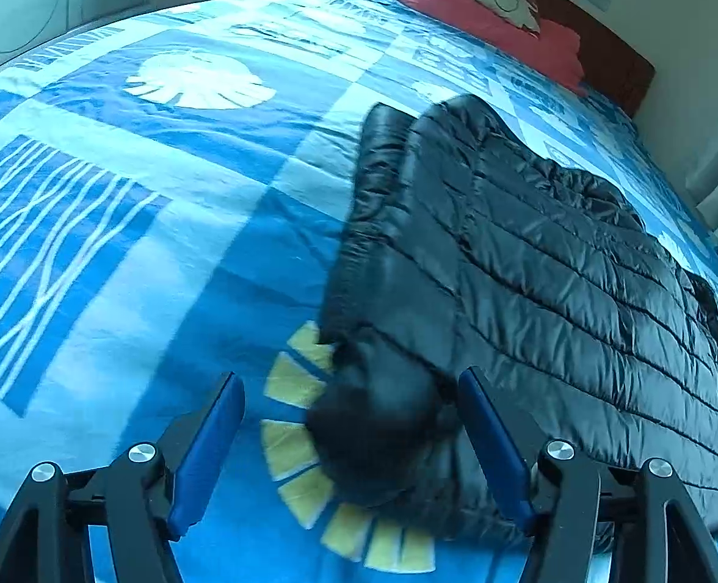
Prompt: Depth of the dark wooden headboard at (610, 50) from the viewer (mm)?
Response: around 1203 millimetres

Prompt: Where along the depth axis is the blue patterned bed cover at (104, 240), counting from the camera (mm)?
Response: around 154 millimetres

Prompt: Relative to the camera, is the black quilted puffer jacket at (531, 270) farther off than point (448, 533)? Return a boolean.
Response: true

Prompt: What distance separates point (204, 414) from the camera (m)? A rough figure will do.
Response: around 0.09 metres

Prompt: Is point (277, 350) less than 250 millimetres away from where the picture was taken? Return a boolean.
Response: true

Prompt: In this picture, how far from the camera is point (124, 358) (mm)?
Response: around 129 millimetres

